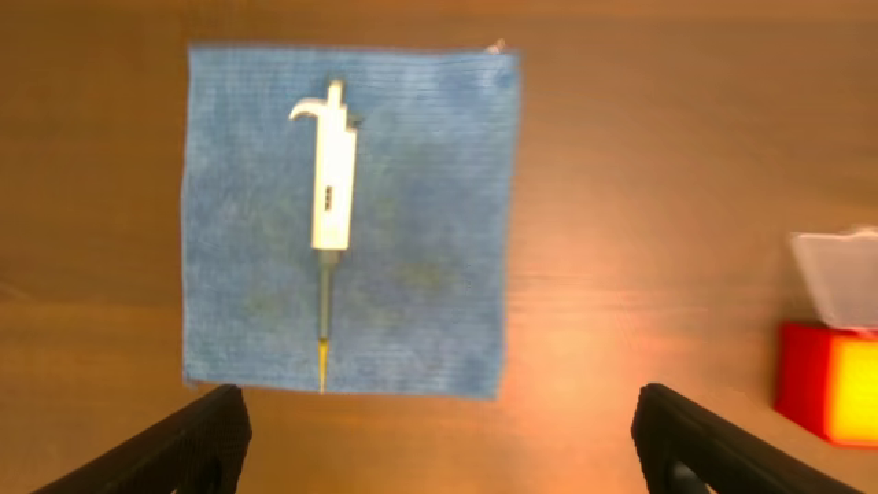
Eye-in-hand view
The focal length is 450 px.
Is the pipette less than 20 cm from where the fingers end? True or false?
false
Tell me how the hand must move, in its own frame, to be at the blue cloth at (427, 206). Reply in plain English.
Go 2.2 cm to the left, 6.9 cm down and 29.9 cm forward.
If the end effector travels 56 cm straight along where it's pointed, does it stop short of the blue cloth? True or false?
false
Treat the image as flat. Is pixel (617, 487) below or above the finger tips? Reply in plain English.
Pixel (617, 487) appears below the finger tips in the image.
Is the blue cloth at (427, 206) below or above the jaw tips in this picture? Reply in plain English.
In the picture, the blue cloth at (427, 206) is above the jaw tips.
